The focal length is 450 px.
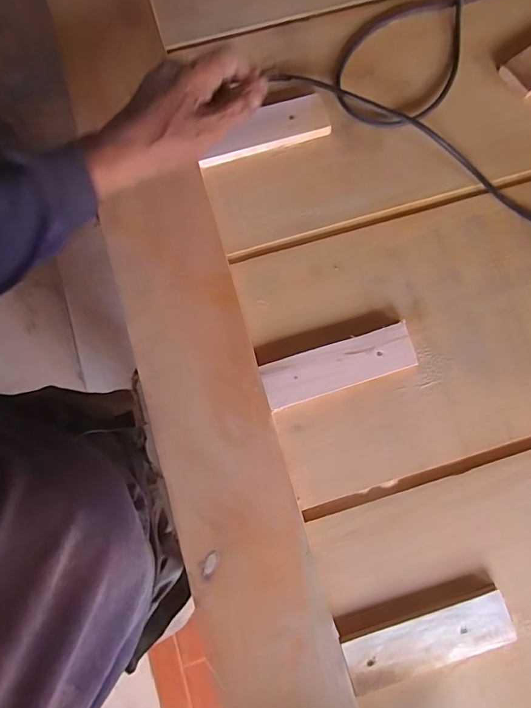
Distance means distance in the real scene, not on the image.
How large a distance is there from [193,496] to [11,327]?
123.8 centimetres

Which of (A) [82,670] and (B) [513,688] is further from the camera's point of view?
(B) [513,688]

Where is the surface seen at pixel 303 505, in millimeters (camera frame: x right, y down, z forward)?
(38, 143, 430)

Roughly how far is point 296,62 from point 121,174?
27.6 centimetres

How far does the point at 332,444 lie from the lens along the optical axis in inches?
17.34

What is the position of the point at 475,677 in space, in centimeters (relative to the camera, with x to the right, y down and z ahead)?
(19.0, 29.1, 39.4)

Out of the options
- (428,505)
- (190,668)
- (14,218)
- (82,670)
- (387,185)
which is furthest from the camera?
(190,668)

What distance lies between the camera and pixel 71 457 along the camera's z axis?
0.40m

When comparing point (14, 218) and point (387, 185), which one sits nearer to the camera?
point (14, 218)

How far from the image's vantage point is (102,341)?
4.757ft

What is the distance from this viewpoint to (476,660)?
39.6 centimetres

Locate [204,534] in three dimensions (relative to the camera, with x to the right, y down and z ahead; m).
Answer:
(-0.053, 0.164, 0.422)

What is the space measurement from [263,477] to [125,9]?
0.53 m

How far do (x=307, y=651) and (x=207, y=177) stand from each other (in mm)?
472

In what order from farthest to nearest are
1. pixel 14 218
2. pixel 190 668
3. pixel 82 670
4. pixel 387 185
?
pixel 190 668 > pixel 387 185 > pixel 14 218 > pixel 82 670

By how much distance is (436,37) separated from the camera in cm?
50.1

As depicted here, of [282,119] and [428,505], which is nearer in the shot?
[428,505]

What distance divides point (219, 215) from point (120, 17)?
0.26m

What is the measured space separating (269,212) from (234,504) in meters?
0.30

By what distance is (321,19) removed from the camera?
52.5 centimetres

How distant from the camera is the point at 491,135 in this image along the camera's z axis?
0.48m

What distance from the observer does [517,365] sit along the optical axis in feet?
1.45

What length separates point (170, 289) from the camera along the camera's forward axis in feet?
1.53
